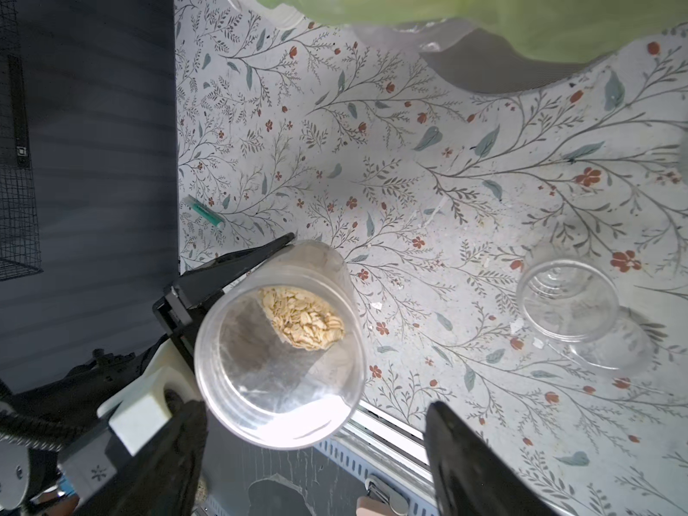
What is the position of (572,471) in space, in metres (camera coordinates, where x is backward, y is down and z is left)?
(-0.321, 0.202, -0.231)

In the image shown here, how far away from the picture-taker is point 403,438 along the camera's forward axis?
16.42 inches

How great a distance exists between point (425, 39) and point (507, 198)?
0.213 meters

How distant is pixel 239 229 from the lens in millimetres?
540

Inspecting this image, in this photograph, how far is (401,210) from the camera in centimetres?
37.5

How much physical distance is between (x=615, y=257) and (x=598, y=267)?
1.4cm

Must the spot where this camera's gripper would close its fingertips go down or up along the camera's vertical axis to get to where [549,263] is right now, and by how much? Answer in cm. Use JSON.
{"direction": "up", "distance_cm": 4.5}

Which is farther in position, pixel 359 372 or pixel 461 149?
pixel 461 149

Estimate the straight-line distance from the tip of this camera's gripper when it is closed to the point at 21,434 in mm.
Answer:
150

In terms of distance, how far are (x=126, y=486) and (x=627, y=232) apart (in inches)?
14.59

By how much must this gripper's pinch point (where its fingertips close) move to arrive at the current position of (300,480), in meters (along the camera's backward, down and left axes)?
(-0.437, 0.332, 0.073)

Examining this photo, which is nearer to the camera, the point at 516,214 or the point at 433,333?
the point at 516,214

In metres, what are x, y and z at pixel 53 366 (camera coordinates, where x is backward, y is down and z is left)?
(-0.538, 0.206, 0.591)

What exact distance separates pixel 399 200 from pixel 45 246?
64.0 centimetres

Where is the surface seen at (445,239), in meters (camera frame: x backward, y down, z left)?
(-0.353, -0.021, -0.117)

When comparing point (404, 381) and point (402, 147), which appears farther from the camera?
point (404, 381)

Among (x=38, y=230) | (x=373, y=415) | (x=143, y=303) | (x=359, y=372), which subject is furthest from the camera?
(x=143, y=303)

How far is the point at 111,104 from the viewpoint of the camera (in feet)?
1.774

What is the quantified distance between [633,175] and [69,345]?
89.8 centimetres

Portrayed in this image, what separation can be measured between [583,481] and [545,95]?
0.357m

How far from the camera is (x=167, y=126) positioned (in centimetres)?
63.8

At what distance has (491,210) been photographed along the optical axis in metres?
0.325

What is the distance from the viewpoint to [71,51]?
0.476 meters

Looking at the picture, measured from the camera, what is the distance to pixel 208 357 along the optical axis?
0.354ft

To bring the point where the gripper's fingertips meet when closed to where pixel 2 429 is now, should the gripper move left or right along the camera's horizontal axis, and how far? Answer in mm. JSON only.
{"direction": "left", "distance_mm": 148}

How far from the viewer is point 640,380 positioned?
286 mm

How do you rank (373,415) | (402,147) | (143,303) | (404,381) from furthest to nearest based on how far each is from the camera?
(143,303) > (373,415) > (404,381) > (402,147)
